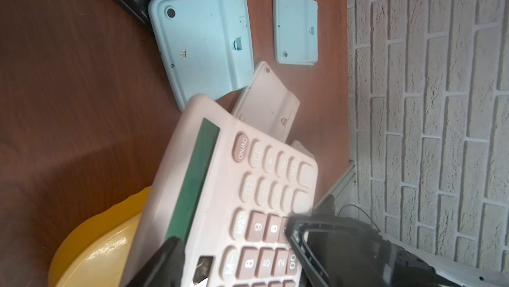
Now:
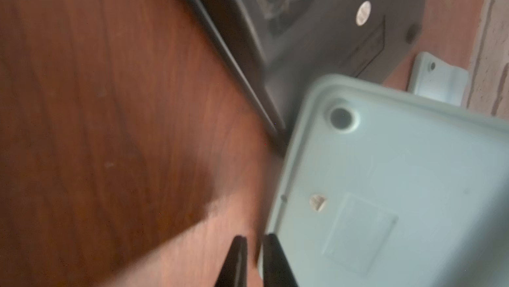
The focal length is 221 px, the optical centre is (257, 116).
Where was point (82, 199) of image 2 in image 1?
[74, 24]
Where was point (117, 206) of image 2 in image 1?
[90, 32]
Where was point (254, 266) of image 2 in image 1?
[173, 93]
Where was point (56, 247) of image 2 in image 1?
[68, 40]
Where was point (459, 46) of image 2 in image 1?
out of view
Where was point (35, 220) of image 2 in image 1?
[58, 27]
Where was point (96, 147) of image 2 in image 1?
[76, 3]
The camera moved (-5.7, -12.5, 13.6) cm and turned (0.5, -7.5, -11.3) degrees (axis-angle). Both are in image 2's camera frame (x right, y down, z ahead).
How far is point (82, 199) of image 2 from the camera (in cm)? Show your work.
In image 1: (74, 24)
Lens distortion: small, but non-square pixels can throw off triangulation
Estimated depth ≈ 7.3 cm
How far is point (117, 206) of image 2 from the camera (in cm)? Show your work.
In image 1: (90, 32)
Lens distortion: small, but non-square pixels can throw off triangulation
Estimated depth ≈ 8.0 cm
